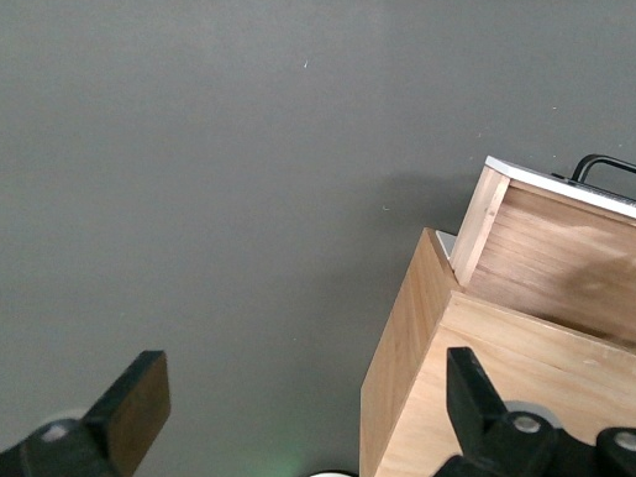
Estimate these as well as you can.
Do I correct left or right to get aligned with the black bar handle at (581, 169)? Right
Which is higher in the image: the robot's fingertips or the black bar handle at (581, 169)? The black bar handle at (581, 169)
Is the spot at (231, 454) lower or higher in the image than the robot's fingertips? Lower
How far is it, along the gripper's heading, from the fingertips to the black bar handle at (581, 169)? 30.0 centimeters
